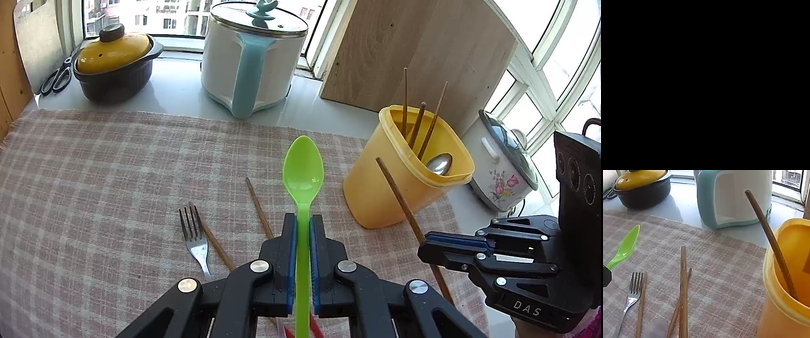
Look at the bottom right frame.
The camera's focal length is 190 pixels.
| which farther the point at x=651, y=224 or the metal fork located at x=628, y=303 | the point at x=651, y=224 |
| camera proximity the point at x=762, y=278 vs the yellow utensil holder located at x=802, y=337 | the yellow utensil holder located at x=802, y=337 |
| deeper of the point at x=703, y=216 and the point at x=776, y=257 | the point at x=703, y=216 |
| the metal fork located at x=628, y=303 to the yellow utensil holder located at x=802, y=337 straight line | 0.262 metres |
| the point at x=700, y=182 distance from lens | 0.313 metres |
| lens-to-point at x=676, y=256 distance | 0.355 metres |
